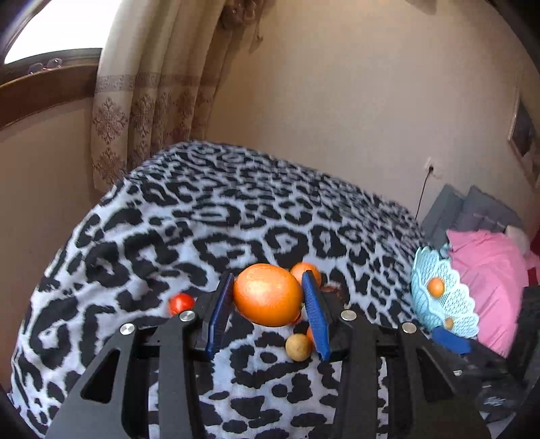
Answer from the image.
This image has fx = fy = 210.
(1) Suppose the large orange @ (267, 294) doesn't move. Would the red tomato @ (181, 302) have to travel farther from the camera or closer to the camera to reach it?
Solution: closer
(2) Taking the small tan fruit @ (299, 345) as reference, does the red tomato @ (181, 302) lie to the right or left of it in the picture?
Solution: left
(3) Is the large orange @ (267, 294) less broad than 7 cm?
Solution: yes
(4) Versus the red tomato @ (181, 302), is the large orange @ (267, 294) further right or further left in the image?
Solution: right
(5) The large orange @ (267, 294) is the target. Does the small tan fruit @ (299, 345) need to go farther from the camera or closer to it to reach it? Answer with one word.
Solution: closer
